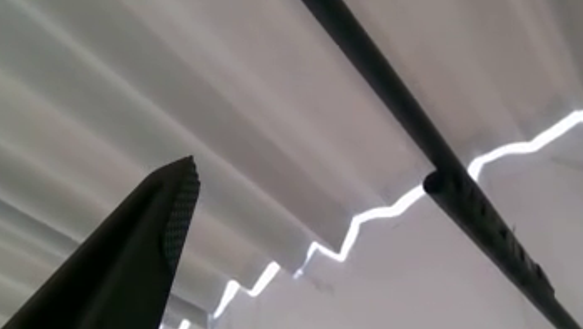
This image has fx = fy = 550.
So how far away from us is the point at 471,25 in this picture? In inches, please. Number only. 43.3
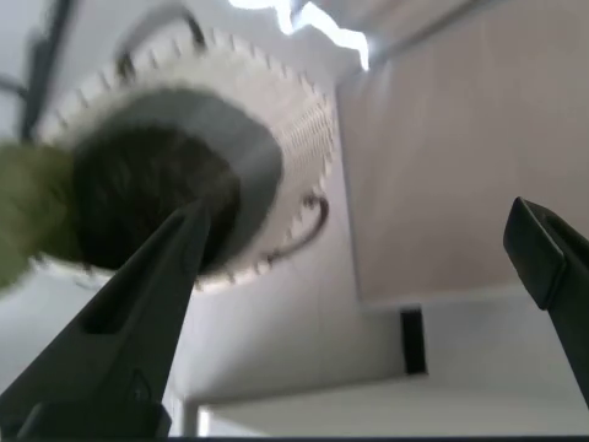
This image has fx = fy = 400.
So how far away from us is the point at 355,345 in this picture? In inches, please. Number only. 48.4
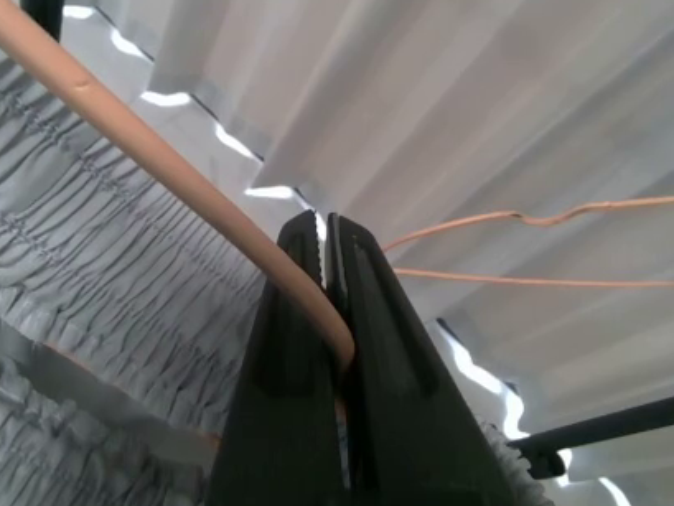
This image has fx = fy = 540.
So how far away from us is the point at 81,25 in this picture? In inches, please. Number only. 55.1
